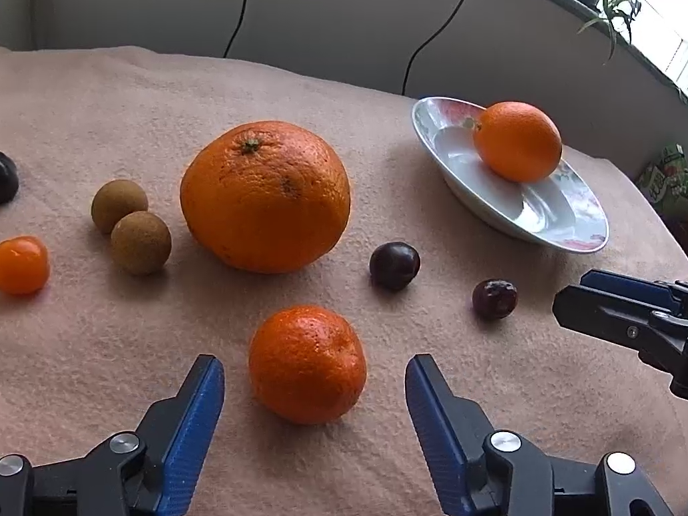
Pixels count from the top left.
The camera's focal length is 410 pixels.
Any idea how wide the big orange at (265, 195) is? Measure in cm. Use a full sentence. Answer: From the image, the width of the big orange at (265, 195) is estimated at 6.7 centimeters.
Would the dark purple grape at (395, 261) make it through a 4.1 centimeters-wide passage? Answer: yes
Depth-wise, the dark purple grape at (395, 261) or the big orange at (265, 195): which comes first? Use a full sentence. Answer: Of the dark purple grape at (395, 261) and the big orange at (265, 195), the shallower in depth is the big orange.
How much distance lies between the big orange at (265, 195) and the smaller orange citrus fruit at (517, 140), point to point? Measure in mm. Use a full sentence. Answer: Measured point to point, the big orange at (265, 195) and the smaller orange citrus fruit at (517, 140) are 216 millimeters apart.
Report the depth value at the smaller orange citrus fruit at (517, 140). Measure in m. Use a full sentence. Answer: The smaller orange citrus fruit at (517, 140) sits 0.268 meters from the camera.
